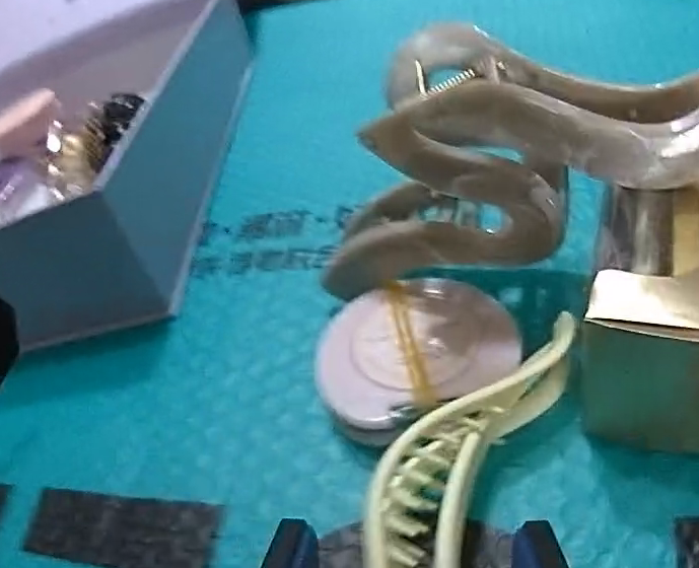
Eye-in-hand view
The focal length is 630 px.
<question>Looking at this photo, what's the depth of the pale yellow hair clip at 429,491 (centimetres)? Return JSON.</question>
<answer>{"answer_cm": 13.3}</answer>
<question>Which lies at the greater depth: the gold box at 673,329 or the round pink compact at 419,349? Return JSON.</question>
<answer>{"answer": "round pink compact"}</answer>
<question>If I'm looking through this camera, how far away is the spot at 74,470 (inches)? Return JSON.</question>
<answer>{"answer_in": 7.1}</answer>
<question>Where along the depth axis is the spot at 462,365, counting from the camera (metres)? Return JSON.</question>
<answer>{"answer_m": 0.155}</answer>
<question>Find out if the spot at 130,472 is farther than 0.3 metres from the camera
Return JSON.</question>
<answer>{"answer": false}</answer>
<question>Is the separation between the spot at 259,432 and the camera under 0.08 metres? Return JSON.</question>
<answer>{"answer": false}</answer>
